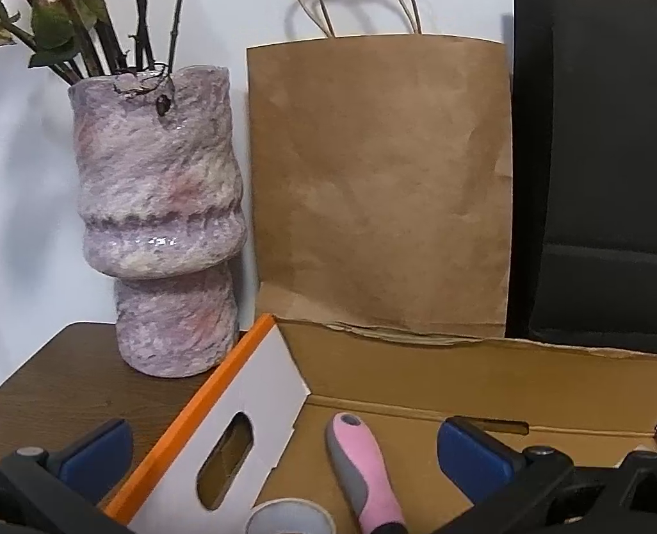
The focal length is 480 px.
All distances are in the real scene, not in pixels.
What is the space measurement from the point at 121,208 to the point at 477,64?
26.7cm

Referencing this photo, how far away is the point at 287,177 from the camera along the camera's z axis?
362 millimetres

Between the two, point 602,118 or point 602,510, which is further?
point 602,118

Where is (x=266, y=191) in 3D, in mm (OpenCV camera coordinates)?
(-48, -60, 371)

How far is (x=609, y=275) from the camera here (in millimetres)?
296

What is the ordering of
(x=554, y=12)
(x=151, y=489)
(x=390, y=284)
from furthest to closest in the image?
1. (x=390, y=284)
2. (x=554, y=12)
3. (x=151, y=489)

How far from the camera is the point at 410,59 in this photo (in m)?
0.316

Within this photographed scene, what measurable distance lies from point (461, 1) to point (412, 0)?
4.6 centimetres

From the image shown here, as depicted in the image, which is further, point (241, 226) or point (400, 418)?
point (241, 226)

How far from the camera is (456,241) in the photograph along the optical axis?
0.337m

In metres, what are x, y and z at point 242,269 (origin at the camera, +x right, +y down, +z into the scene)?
(-0.076, 0.002, 0.421)

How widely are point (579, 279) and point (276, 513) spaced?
0.245m

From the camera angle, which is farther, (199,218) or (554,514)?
(199,218)

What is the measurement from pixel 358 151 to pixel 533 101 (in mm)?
133

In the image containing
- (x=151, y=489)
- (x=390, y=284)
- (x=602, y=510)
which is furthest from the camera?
(x=390, y=284)

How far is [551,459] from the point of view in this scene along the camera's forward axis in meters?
0.090

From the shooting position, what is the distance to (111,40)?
0.273 metres

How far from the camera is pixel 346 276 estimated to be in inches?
14.28

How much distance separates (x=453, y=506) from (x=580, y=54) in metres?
0.289

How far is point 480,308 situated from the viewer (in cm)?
34.6

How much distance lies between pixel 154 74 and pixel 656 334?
404 mm

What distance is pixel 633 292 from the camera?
0.298m

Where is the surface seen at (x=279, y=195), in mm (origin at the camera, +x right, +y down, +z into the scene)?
(-37, -55, 367)
